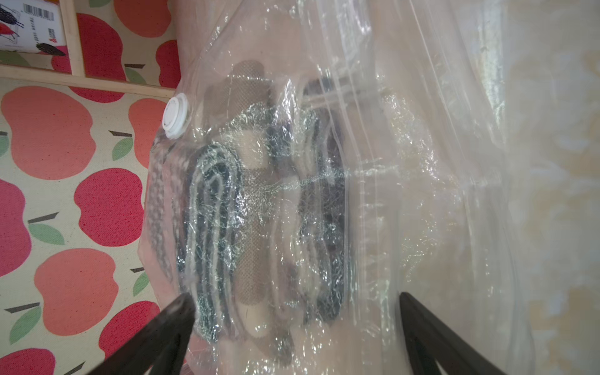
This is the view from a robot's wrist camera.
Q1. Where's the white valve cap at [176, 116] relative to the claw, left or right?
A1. left

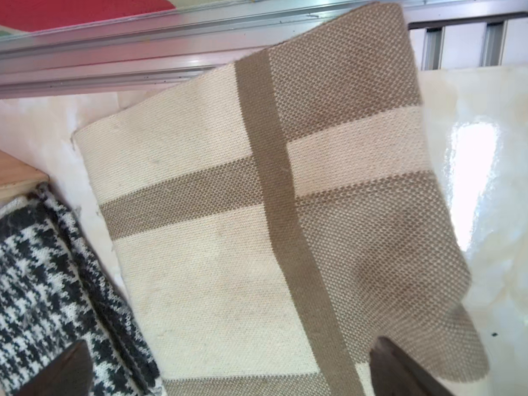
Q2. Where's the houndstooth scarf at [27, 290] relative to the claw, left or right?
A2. left

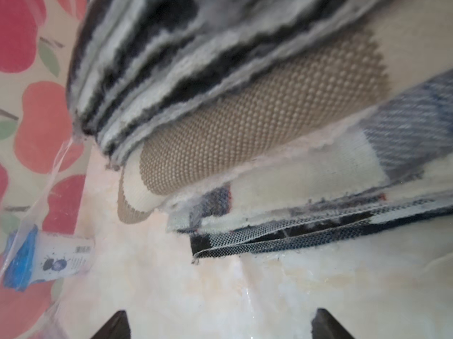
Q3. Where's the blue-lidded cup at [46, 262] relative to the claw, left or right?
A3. left

